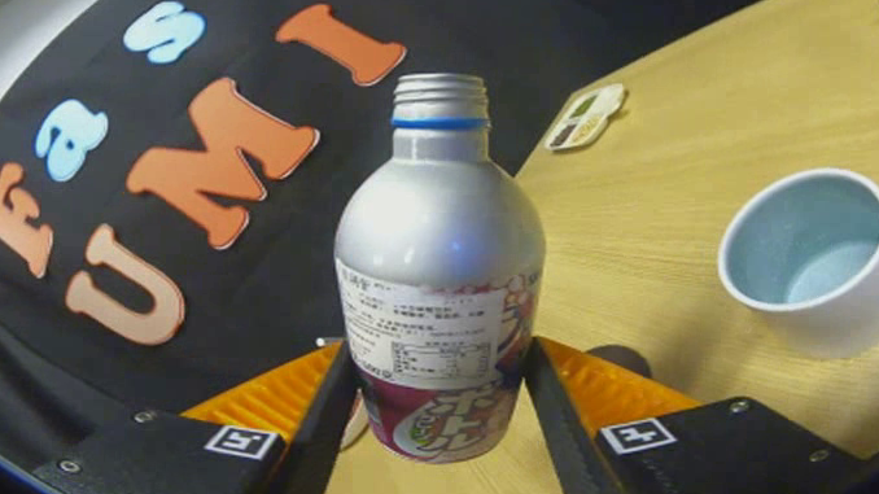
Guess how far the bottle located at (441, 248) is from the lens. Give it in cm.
10.0
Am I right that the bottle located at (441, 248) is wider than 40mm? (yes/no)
yes
